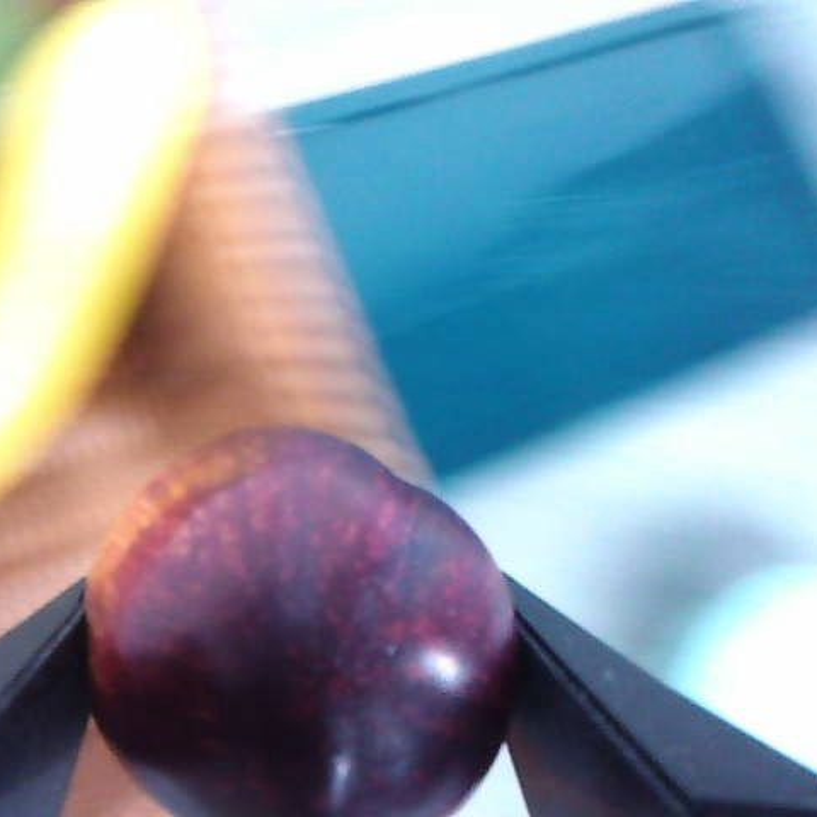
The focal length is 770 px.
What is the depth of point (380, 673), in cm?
9.3
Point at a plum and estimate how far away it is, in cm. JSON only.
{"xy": [303, 637], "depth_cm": 9.4}
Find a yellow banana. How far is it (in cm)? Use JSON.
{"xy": [19, 319], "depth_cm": 21.3}
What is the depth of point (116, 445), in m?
0.26
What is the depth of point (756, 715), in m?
0.29
